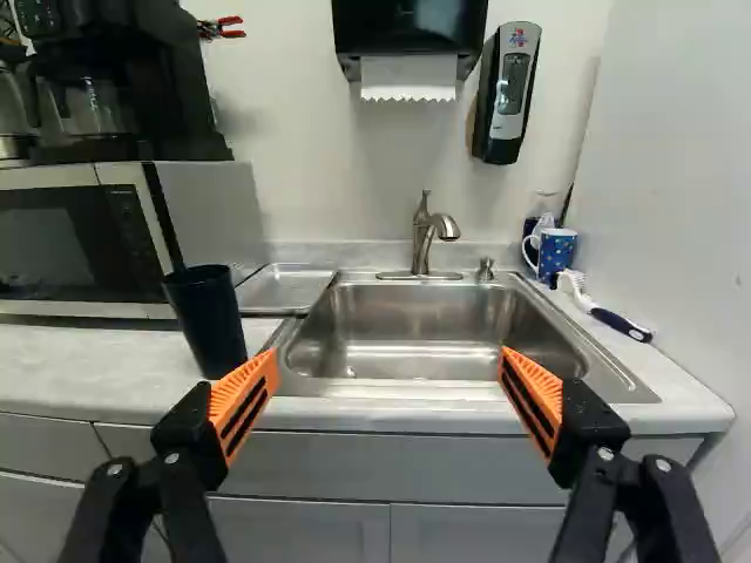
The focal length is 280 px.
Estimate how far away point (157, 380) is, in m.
0.456
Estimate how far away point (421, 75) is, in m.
0.585
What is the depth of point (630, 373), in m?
0.481
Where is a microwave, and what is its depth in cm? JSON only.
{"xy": [95, 231], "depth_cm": 49.9}
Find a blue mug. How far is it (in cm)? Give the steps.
Position in the image: (556, 245)
Edges: (541, 231), (564, 267)
Size in the image = √((564 - 541)² + (267 - 231)²) = 43 px
Actual size ≈ 12.2 cm
Depth = focal length · actual size / size in the image = 280 · 12.2 / 43 = 79.4 cm
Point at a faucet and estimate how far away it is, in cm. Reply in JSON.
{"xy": [431, 219], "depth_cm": 67.5}
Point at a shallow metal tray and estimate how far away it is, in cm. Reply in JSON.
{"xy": [285, 290], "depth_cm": 77.0}
